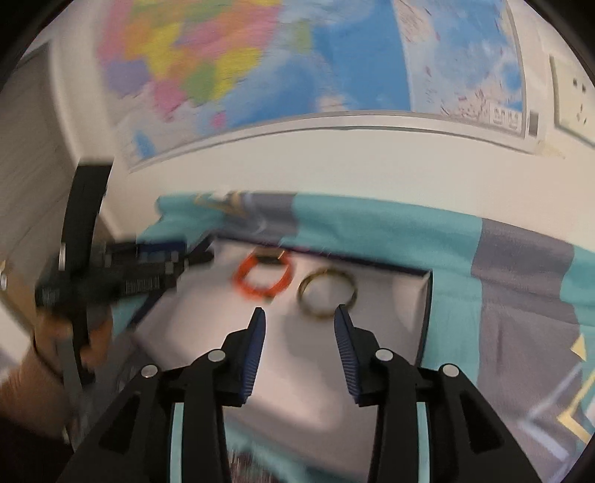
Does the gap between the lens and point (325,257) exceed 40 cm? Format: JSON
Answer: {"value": false}
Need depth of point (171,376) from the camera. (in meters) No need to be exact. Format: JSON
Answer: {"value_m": 0.06}
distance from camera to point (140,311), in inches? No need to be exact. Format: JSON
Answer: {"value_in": 9}
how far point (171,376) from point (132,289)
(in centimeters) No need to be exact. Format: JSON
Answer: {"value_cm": 10}
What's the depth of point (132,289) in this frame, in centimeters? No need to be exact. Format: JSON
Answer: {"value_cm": 13}
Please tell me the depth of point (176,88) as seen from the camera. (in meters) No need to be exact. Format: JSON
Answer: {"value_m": 0.27}
